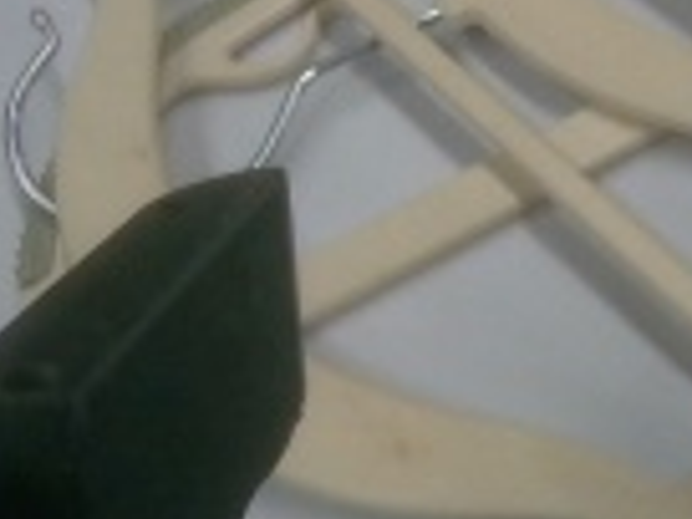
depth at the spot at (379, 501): 17cm
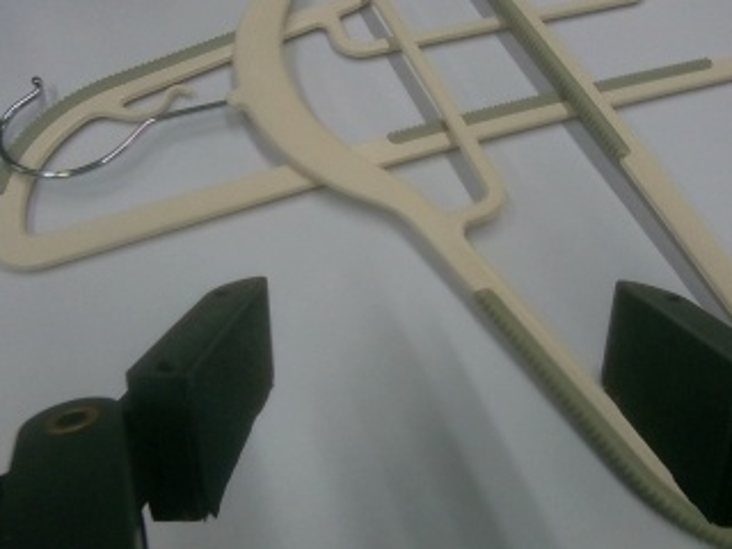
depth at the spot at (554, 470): 14cm
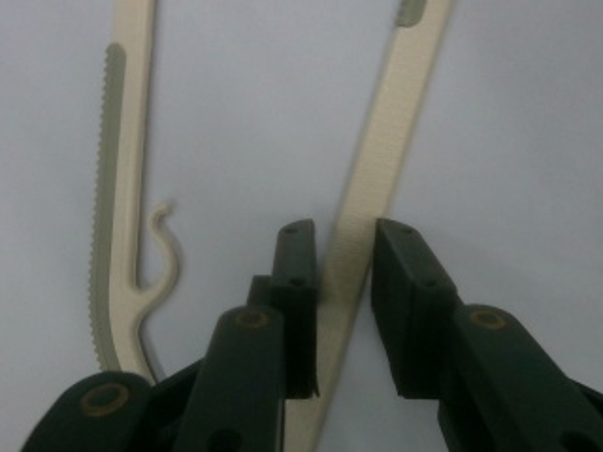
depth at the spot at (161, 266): 12cm
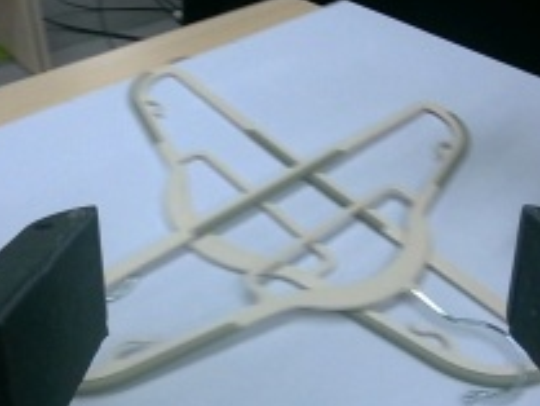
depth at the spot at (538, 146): 50cm
